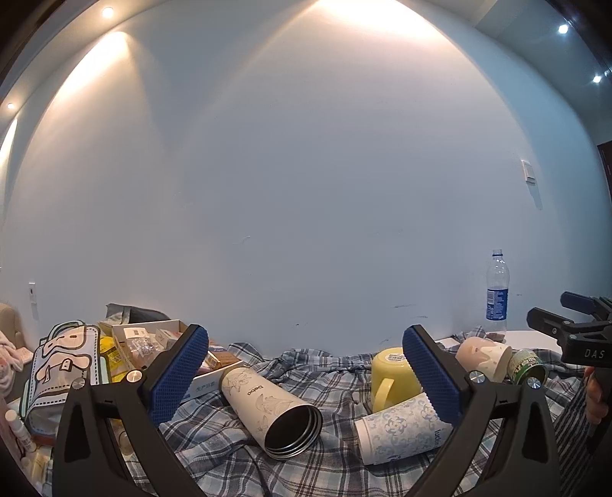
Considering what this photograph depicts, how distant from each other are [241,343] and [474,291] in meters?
0.643

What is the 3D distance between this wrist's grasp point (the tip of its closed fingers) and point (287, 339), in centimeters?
41.9

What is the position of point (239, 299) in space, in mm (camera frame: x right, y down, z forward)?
(-148, 95, 513)

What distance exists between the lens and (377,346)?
0.532 metres

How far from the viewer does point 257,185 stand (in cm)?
51.8

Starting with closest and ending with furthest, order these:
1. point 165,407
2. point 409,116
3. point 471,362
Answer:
point 165,407 → point 471,362 → point 409,116

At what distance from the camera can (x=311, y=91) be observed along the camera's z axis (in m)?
0.526

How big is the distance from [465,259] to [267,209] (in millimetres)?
546

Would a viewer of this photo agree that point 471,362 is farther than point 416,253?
No

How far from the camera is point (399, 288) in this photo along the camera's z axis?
1.762 feet

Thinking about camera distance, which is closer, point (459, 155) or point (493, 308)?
point (493, 308)

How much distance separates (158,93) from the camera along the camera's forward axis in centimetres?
49.6

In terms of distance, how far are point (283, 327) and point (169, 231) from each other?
35.8cm

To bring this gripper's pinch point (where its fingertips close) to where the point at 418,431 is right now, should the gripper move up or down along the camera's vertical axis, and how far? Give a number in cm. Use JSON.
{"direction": "down", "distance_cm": 14.2}

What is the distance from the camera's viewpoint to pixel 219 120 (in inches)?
20.11

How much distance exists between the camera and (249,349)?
0.481 metres

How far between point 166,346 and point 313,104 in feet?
2.171

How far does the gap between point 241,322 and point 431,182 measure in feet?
1.969

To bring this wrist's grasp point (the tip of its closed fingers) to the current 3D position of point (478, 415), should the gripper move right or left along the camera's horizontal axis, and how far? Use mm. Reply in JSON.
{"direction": "right", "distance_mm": 50}

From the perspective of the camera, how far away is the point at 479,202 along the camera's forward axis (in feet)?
1.827

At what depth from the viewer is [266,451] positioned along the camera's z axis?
7.61 inches

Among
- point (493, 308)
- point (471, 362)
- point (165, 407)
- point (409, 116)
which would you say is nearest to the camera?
point (165, 407)

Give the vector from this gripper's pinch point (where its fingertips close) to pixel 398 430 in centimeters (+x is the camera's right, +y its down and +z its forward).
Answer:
(9.5, 14.1, 4.7)

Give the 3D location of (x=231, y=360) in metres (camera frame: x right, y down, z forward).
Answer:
(-0.125, 0.175, 0.361)

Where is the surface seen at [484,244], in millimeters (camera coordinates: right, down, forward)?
(536, -40, 556)

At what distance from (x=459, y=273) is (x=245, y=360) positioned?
586 millimetres
